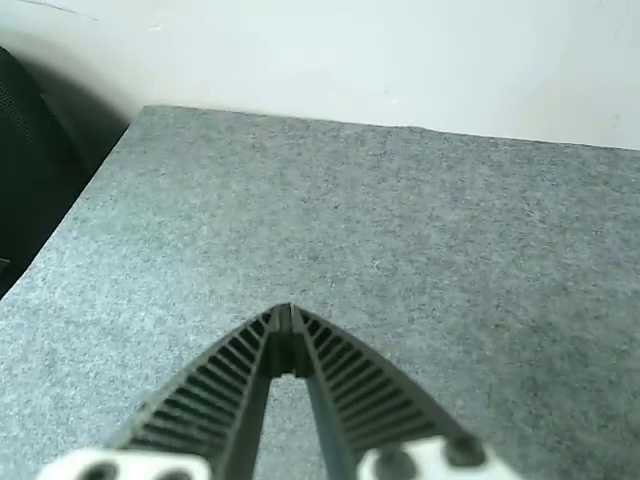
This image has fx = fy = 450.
Out of the surface at [536, 386] and the surface at [1, 393], which one is the farther away? Reply in plain English. The surface at [1, 393] is the farther one.
Which of the two, the surface at [145, 173] or the surface at [309, 438], is further from the camera? Reply in plain English. It's the surface at [145, 173].
What's the depth to the surface at [104, 269]? Answer in inches. Reply in plain English. The camera is 19 inches from the surface at [104, 269].
Looking at this photo, what's the depth of the surface at [568, 47]? Answer in inches. Reply in plain English. 16 inches or so.
